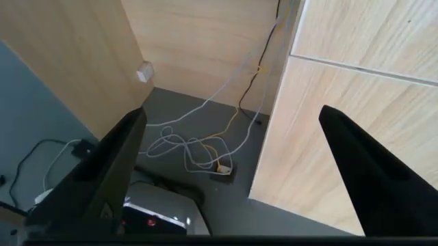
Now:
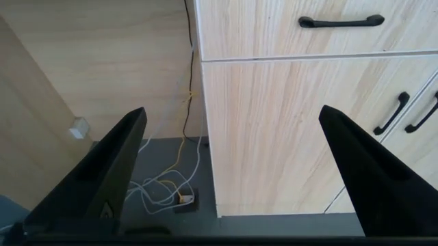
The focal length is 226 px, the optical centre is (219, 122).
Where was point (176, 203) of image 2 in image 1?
[214, 170]
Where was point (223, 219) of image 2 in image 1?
[252, 202]
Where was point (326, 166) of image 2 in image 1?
hidden
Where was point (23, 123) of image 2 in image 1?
[101, 57]
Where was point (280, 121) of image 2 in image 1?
hidden
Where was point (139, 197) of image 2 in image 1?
[182, 152]
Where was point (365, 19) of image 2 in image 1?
out of view
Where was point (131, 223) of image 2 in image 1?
[169, 172]
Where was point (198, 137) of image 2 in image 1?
[254, 113]
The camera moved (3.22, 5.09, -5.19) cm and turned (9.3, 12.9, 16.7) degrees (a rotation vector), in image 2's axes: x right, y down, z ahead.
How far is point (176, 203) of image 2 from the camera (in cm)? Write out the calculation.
In image 1: (214, 170)
Lens distortion: small
Corrected for the turn = (214, 170) rotated by (-9.3, -12.9, -16.7) degrees = (182, 218)
Parallax in y = 218 − 203 = 15 px
Pixels from centre = 218 − 122 = 96 px
Depth = (focal length × move down − pixels from centre × move ahead) / parallax = (226 × 5.09 − 96 × (-5.19)) / 15 = (1150.34 − (-498.24)) / 15 = 1648.58 / 15 = 109.9 cm
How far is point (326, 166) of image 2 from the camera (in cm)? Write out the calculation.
In image 1: hidden, so can't triangulate
Depth by eye ≈ 68.6 cm
